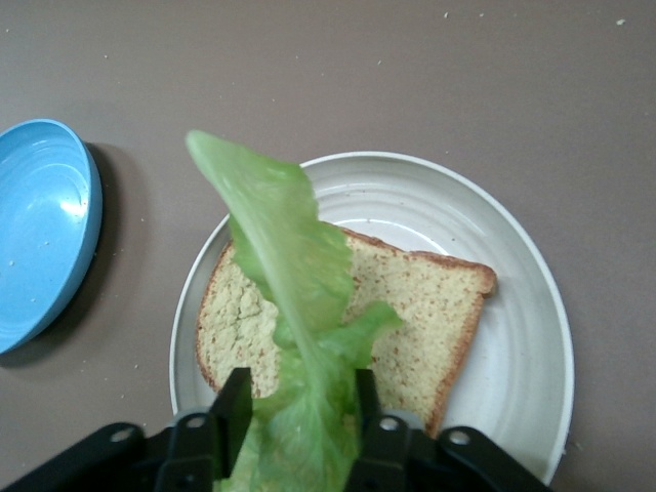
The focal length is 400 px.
The estimated depth of pixel (550, 33) from the camera is 21.7 centimeters.
The estimated depth of pixel (488, 171) from the camera is 21.0 centimeters.
The estimated depth of pixel (227, 255) from the camera is 22.8 centimeters.
The estimated depth of pixel (189, 404) from the camera is 21.7 centimeters.
